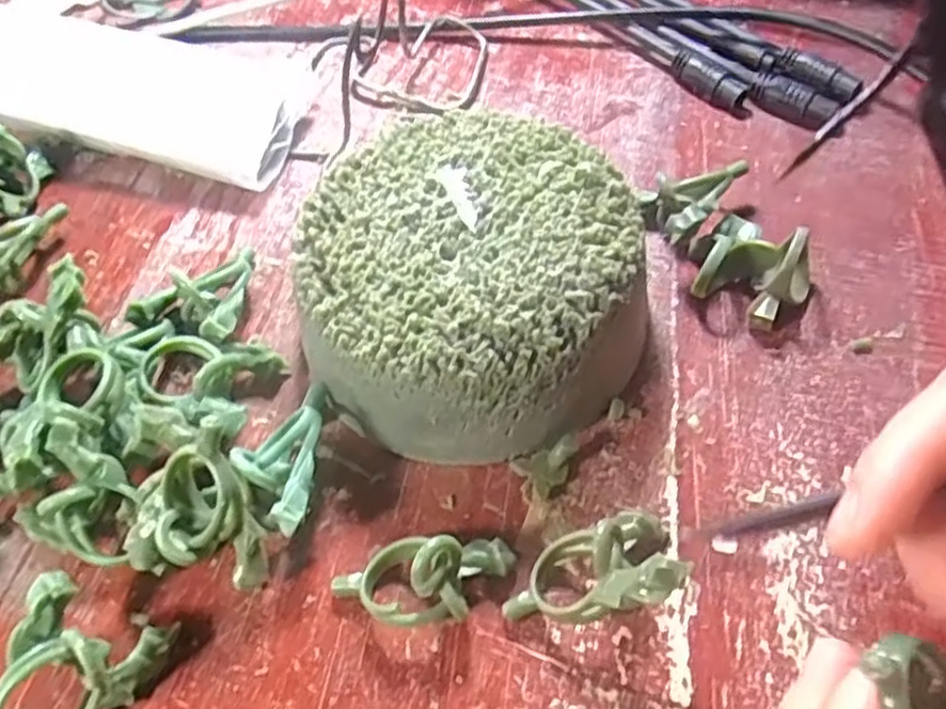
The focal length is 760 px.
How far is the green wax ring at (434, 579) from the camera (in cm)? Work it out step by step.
Edge pixels: (330, 585), (513, 569)
True span ~ 4.7 cm
Span in the image = sqrt((513 - 330)**2 + (585 - 569)**2) = 184 px
Distance = focal length * true span / span in the image = 760 * 4.7 / 184 = 19.4 cm
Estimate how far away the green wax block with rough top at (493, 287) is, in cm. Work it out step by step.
Edge pixels: (292, 280), (647, 280)
True span ~ 10.9 cm
Span in the image = 647 - 292 = 355 px
Distance = focal length * true span / span in the image = 760 * 10.9 / 355 = 23.3 cm
